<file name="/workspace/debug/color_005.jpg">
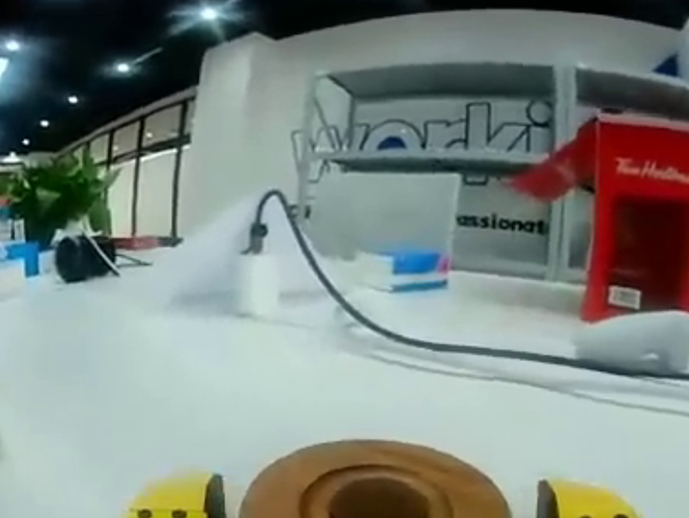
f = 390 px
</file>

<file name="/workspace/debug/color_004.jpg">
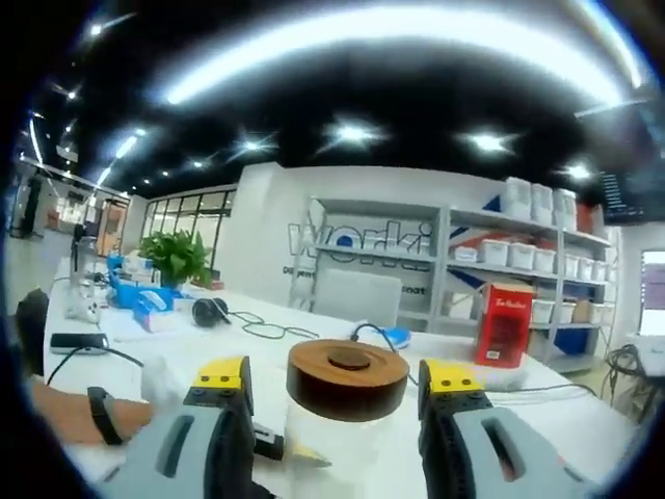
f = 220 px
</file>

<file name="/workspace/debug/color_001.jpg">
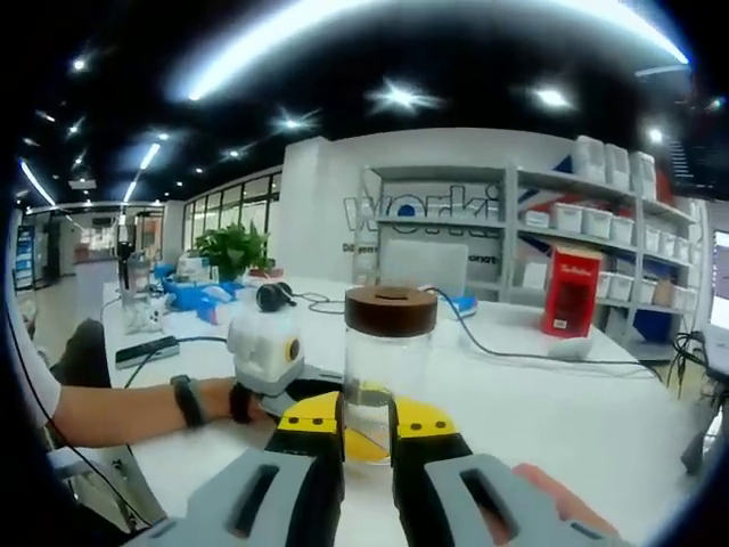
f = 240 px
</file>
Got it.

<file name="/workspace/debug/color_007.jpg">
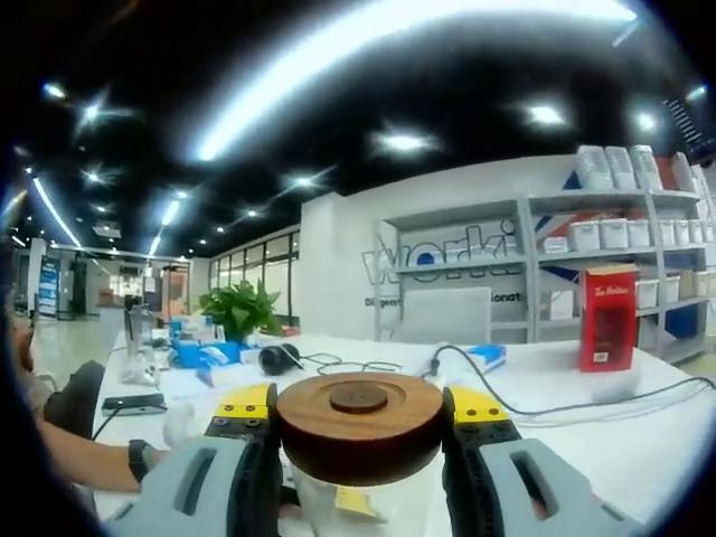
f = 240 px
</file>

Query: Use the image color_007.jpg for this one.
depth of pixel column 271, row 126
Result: It's roughly 198 centimetres from the lens.
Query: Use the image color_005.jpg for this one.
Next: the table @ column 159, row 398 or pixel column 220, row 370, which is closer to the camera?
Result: The table @ column 159, row 398 sits closer.
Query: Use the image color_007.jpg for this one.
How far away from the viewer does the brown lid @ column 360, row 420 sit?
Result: Around 8 centimetres.
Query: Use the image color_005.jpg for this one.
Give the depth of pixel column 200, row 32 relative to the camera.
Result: Close to 301 centimetres.
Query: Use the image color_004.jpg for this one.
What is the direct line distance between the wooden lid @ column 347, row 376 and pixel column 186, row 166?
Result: They're about 497 centimetres apart.
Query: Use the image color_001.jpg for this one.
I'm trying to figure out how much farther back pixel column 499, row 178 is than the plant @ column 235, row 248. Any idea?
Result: 127 centimetres behind.
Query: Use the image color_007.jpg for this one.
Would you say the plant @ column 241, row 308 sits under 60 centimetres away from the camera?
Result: nope
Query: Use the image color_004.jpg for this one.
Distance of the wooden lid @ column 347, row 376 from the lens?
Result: It's about 11 centimetres away.
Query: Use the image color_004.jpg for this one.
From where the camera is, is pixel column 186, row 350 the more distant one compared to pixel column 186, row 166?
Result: nope
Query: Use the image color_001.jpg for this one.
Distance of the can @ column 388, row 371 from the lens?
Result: Its depth is about 18 centimetres.
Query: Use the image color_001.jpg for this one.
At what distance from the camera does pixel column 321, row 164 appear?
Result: About 301 centimetres from the camera.
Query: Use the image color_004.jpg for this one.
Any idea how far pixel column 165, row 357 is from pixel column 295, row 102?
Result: About 261 centimetres.
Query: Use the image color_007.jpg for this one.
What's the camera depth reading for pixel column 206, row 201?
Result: That's 324 centimetres.
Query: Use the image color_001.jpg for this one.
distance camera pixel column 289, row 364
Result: Pixel column 289, row 364 sits about 23 centimetres away.
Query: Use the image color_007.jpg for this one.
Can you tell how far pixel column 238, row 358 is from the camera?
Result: Looks like 69 centimetres.
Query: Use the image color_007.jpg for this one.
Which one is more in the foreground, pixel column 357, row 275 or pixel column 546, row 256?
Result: That's pixel column 546, row 256.
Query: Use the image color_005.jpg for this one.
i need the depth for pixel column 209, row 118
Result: It's roughly 324 centimetres from the lens.
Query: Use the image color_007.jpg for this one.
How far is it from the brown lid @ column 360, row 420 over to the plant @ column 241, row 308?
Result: Close to 86 centimetres.
